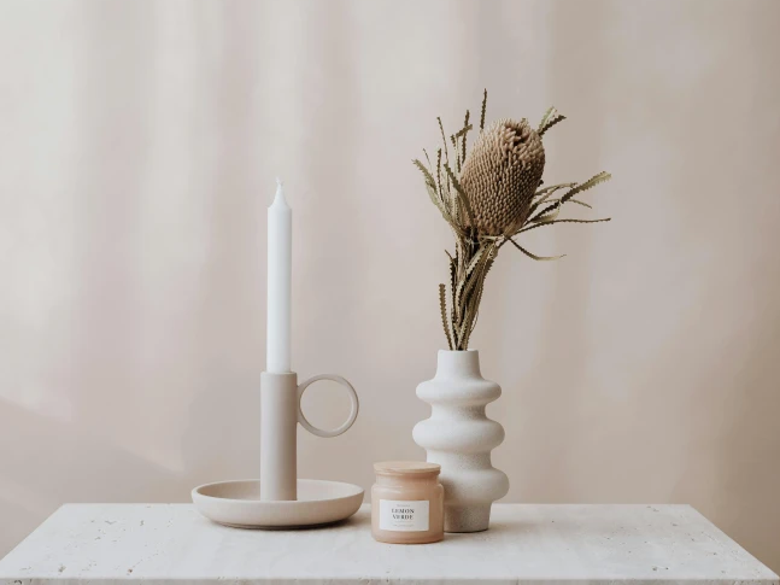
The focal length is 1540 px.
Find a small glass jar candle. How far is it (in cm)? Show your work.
Position in the image: (408, 503)
Endpoints: (403, 461), (412, 543)
Apparent span = √((412 - 403)² + (543 - 461)²) = 82 px
True span ≈ 8.3 cm
Distance from the camera = focal length · true span / apparent span = 1540 · 8.3 / 82 = 155.9 cm
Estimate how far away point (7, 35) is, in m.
1.982
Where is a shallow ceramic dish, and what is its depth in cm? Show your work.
Position in the image: (277, 512)
Endpoints: (194, 504), (362, 503)
Apparent span = √((362 - 194)² + (504 - 503)²) = 168 px
True span ≈ 17.5 cm
Distance from the camera = focal length · true span / apparent span = 1540 · 17.5 / 168 = 160.4 cm
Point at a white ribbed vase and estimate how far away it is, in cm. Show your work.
Position in the image: (463, 439)
Endpoints: (449, 350), (473, 528)
Apparent span = √((473 - 449)² + (528 - 350)²) = 180 px
True span ≈ 18.8 cm
Distance from the camera = focal length · true span / apparent span = 1540 · 18.8 / 180 = 160.8 cm
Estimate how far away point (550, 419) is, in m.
1.971
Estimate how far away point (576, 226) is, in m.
1.976
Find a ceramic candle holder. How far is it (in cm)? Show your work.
Position in the image: (286, 430)
Endpoints: (265, 499), (310, 378)
Apparent span = √((310 - 265)² + (499 - 378)²) = 129 px
True span ≈ 13.9 cm
Distance from the camera = focal length · true span / apparent span = 1540 · 13.9 / 129 = 165.9 cm
